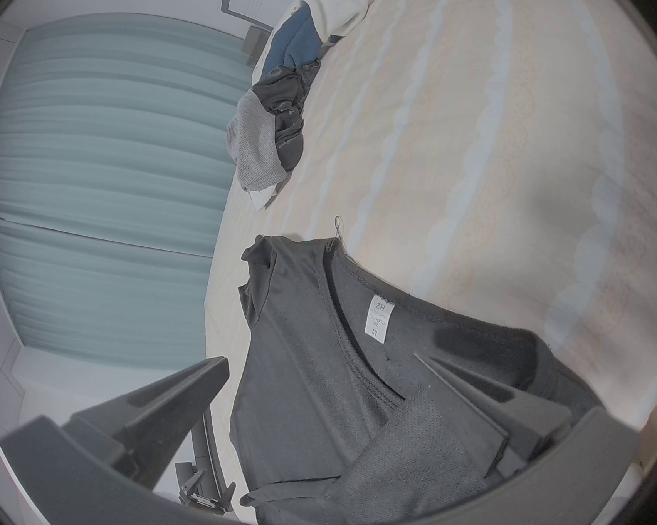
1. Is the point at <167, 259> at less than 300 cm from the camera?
Yes.
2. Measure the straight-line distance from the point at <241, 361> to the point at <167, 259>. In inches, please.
Around 60 in.
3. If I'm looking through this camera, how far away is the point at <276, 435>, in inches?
Around 9 in.
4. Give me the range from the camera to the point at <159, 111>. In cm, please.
Around 86 cm.
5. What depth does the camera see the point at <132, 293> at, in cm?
Around 130 cm.
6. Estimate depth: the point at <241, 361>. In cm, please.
Around 40 cm.
